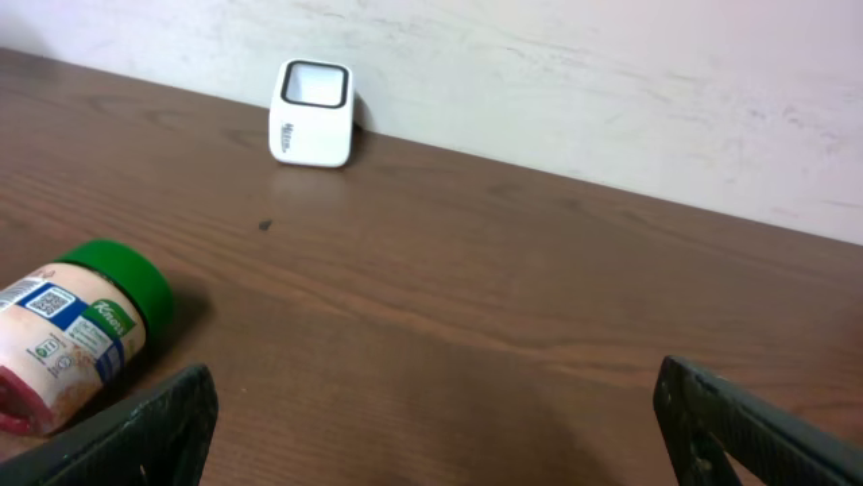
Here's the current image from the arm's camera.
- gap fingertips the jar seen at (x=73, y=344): 20 cm
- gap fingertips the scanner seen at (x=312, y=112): 43 cm
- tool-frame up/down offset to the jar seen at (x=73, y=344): down: 6 cm
